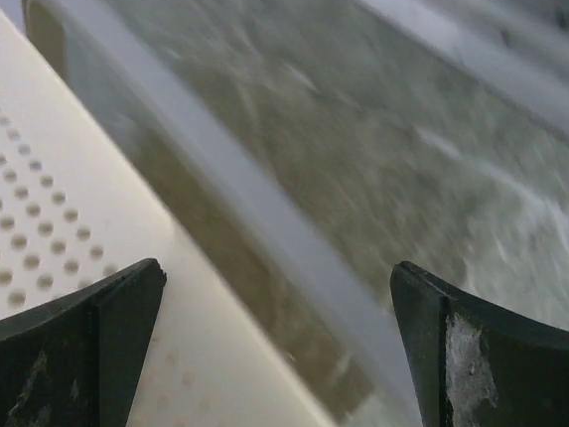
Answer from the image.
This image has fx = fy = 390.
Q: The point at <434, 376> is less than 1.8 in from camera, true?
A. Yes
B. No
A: B
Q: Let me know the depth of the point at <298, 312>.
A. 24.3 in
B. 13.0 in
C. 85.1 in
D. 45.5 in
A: B
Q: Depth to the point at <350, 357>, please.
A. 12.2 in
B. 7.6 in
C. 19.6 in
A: A
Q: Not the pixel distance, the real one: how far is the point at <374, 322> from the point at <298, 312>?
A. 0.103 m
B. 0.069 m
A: B
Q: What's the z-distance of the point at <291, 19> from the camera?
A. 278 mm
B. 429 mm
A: A
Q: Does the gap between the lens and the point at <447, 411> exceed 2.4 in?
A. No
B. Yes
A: B
